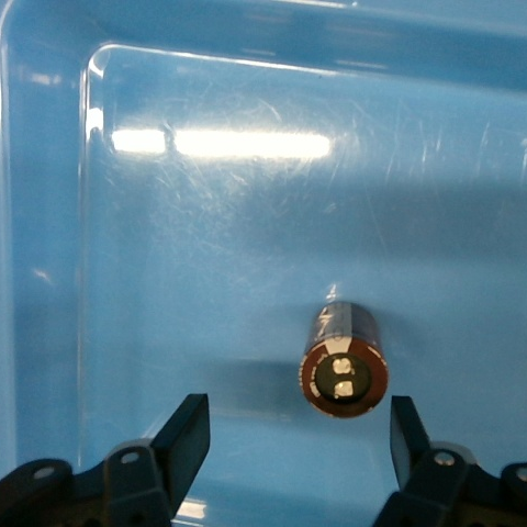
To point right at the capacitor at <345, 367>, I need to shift 17 mm right and 30 mm up.
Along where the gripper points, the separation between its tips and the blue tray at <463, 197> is 14 mm.
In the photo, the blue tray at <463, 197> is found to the right of the gripper.
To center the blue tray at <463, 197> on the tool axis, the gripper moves 66 mm right and 90 mm up.
